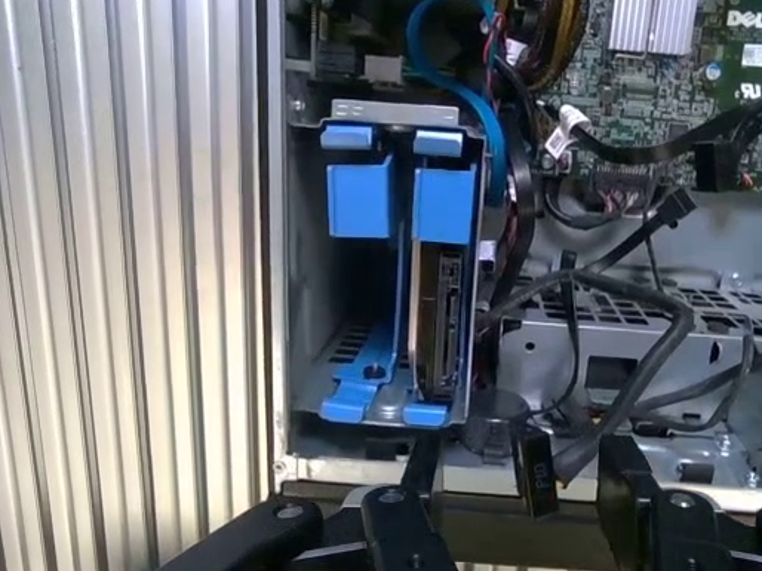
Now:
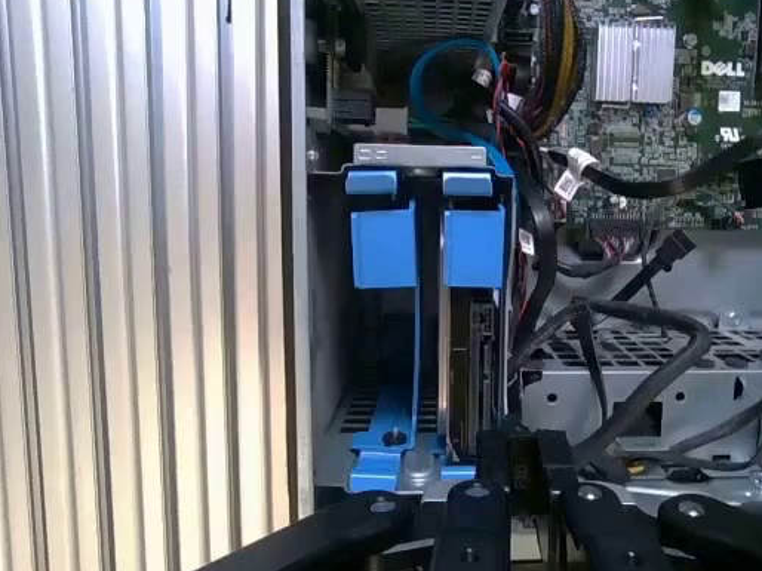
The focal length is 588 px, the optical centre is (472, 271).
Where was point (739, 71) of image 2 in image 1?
out of view
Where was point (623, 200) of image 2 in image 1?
hidden
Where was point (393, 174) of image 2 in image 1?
[369, 130]
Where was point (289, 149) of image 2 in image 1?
[266, 102]
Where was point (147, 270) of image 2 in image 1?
[172, 195]
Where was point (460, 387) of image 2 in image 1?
[427, 334]
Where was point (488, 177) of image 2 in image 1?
[459, 138]
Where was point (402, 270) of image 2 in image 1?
[375, 222]
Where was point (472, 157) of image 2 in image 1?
[444, 118]
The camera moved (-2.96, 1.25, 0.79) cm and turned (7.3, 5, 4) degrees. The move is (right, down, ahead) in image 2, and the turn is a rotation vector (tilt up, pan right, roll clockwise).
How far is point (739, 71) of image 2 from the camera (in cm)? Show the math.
Same point in image 1: out of view, so can't triangulate
Estimated depth ~ 33.3 cm
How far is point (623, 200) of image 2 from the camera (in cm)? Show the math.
Same point in image 1: hidden, so can't triangulate
Estimated depth ~ 33.8 cm
